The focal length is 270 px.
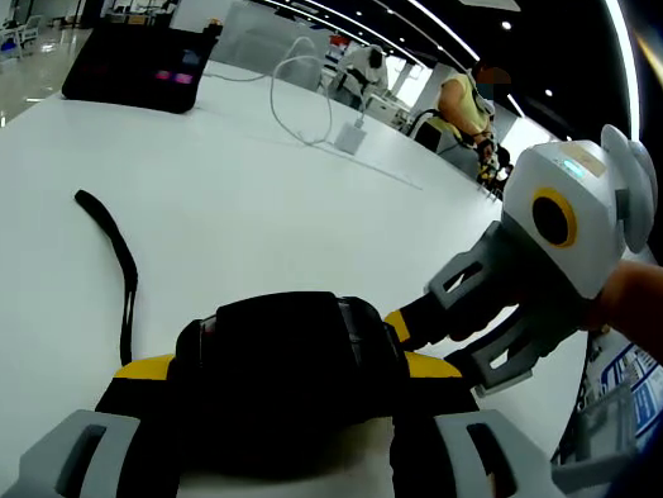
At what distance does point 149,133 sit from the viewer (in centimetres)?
25.0

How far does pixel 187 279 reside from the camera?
16.0 cm

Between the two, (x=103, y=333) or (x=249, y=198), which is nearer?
(x=103, y=333)

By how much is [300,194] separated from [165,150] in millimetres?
168

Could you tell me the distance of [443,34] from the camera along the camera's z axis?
3649 mm

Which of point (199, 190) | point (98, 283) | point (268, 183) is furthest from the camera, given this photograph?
point (268, 183)

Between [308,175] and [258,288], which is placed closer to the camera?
[258,288]

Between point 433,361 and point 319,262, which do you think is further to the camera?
point 319,262

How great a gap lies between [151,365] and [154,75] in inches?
15.75

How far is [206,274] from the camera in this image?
172 millimetres

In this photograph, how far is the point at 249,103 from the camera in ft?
1.585

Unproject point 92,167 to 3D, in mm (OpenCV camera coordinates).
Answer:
(-226, -76, 171)

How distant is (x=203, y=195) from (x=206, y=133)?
0.477ft

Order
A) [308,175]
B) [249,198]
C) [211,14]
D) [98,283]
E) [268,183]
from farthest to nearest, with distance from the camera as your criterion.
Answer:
[211,14]
[308,175]
[268,183]
[249,198]
[98,283]

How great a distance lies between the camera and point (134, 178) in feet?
0.630

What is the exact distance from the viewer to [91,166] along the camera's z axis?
17.0 cm

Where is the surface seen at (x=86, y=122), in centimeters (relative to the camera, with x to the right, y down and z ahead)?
(-30.8, -16.1, 20.2)

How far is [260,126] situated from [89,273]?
37.2 centimetres

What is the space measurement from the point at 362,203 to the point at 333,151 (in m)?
0.162

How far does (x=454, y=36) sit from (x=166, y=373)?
18.629ft

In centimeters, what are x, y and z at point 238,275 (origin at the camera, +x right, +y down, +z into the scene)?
(-6.7, 2.0, 18.5)

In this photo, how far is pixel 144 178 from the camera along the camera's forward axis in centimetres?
19.9

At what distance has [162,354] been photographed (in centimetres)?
11.8
